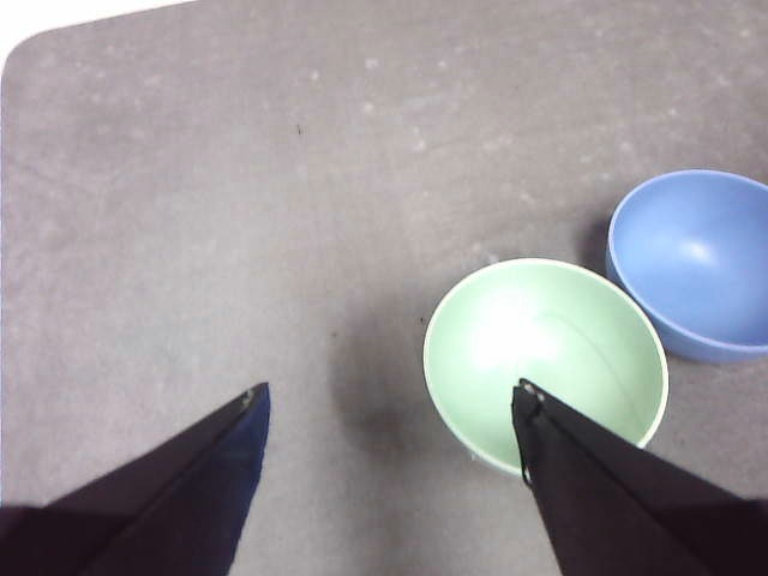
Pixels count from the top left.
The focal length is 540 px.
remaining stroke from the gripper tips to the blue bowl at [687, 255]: 12.5 in
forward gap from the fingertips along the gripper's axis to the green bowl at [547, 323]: 10.2 in
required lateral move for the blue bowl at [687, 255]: Right
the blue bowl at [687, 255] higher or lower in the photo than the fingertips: Higher
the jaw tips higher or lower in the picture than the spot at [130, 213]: Lower
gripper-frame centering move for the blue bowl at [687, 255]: 9.5 in to the right, then 2.4 in down
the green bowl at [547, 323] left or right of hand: Right
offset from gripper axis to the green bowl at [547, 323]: 4.6 in to the right, then 3.8 in down
